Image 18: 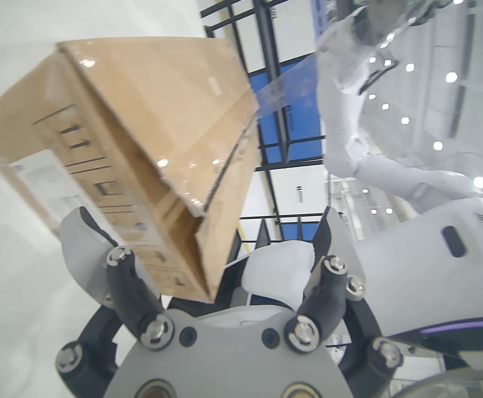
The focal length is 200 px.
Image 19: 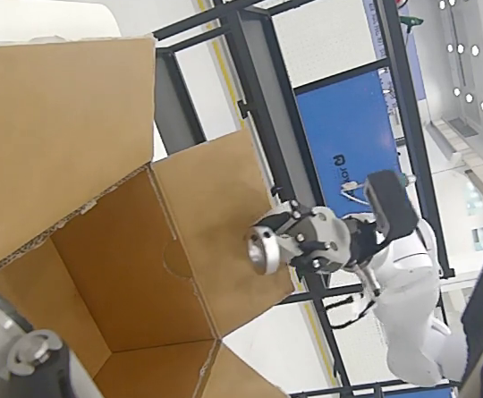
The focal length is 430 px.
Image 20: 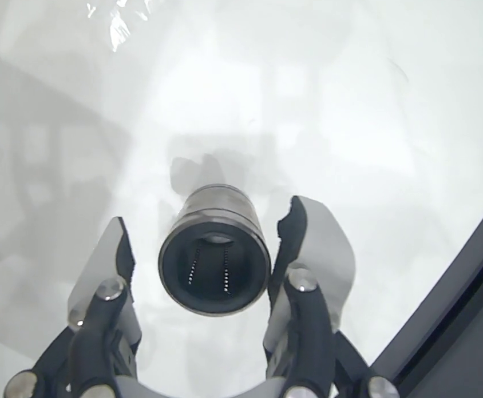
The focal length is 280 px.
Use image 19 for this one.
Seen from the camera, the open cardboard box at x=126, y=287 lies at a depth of 51.1 cm.
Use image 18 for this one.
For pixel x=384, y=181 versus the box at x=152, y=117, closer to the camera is the box at x=152, y=117.
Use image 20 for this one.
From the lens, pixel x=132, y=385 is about 5.7 cm away.
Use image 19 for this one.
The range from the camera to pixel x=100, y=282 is 51.9 cm.
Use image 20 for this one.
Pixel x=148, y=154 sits 17.2 cm from the camera.
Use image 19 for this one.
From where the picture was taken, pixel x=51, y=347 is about 8.4 cm away.
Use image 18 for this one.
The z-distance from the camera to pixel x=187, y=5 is 48.4 cm.
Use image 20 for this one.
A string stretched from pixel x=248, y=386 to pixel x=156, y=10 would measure 28.5 cm.
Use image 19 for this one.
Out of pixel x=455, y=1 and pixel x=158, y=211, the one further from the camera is pixel x=455, y=1.
